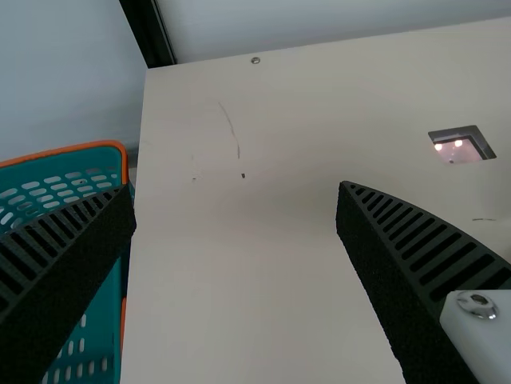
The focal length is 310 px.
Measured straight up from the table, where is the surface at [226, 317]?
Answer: 0.0 cm
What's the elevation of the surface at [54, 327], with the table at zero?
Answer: 22.5 cm
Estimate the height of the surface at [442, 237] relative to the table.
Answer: 22.9 cm
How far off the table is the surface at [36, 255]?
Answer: 23.2 cm
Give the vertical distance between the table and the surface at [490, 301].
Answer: 24.3 cm
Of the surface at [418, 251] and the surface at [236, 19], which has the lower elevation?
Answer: the surface at [236, 19]
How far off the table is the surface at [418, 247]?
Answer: 22.8 cm
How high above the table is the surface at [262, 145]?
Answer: 0.0 cm
